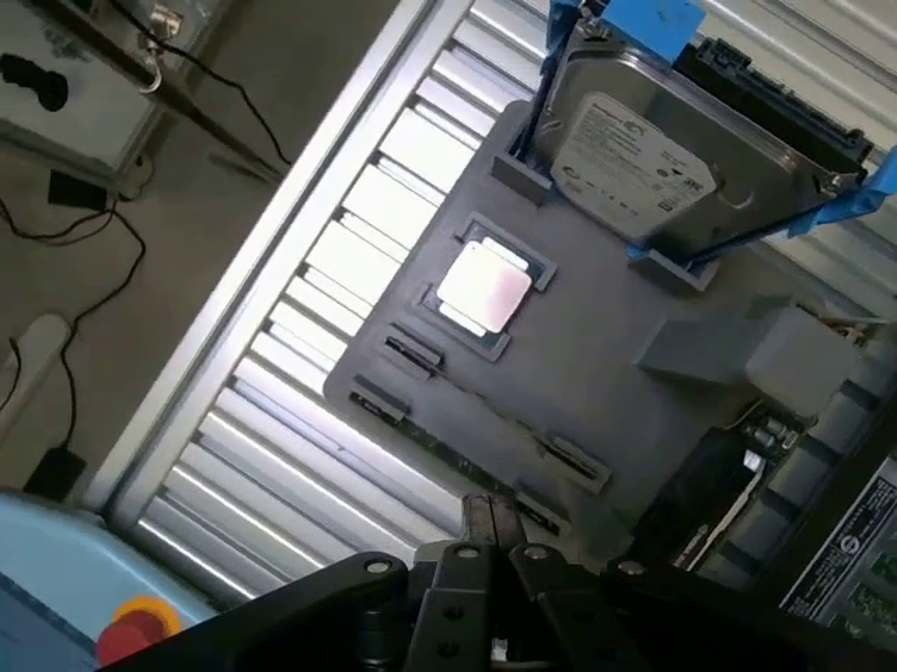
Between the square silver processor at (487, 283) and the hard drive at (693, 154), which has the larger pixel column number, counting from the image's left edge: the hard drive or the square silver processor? The hard drive.
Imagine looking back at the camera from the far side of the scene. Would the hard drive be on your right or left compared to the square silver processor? Left.
